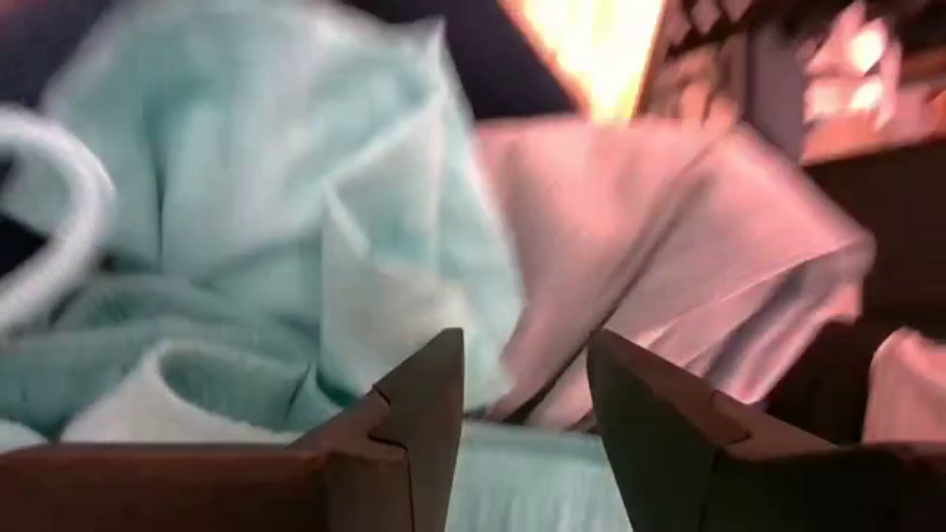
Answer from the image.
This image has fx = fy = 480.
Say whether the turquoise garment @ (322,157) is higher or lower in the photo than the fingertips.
higher

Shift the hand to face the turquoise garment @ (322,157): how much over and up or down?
55mm left / 39mm up

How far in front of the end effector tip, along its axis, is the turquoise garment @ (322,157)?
~44mm

